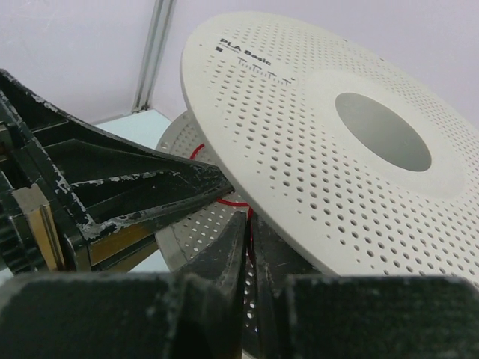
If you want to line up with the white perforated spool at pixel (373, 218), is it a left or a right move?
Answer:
right
